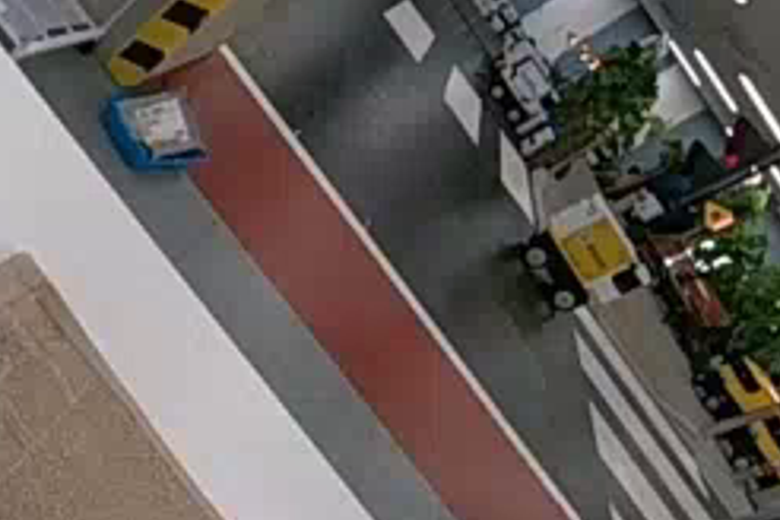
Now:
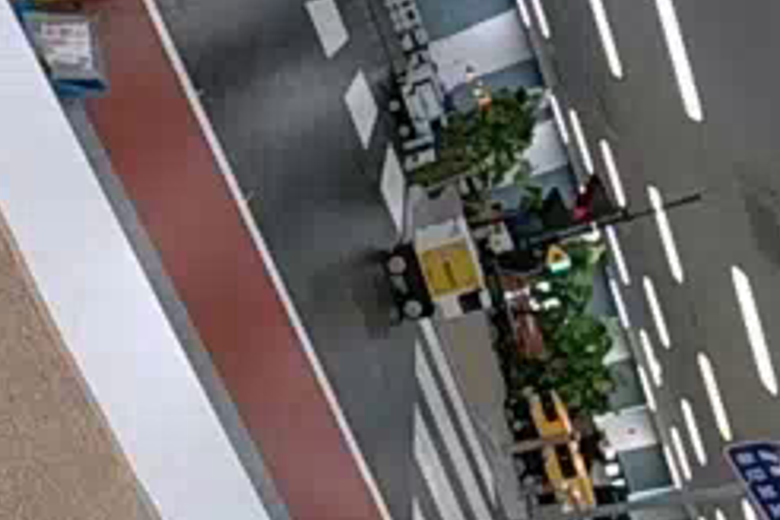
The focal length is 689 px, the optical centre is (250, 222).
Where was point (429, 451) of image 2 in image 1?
[618, 451]
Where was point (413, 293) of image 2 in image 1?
[561, 282]
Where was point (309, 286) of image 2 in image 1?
[446, 300]
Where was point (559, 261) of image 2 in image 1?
[720, 220]
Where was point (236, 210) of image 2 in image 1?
[356, 239]
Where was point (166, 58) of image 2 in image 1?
[258, 108]
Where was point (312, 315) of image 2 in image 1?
[456, 329]
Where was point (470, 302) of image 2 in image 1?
[627, 281]
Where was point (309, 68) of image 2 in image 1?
[401, 77]
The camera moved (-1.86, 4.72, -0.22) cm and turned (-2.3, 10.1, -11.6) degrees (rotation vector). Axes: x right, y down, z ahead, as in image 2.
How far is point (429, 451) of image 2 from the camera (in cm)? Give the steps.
Same point in image 1: (618, 451)
Lens distortion: small
With the camera's turn undone = (618, 451) rotated by (2.3, -10.1, 11.6) degrees = (426, 459)
Parallax in y = 459 - 451 = 8 px, too small to triangulate
Depth by eye ≈ 473.6 cm
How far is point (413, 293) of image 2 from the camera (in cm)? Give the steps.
Same point in image 1: (561, 282)
Lens distortion: small
With the camera's turn undone = (561, 282) rotated by (2.3, -10.1, 11.6) degrees = (410, 297)
Parallax in y = 297 - 293 = 4 px, too small to triangulate
Depth by eye ≈ 549.8 cm
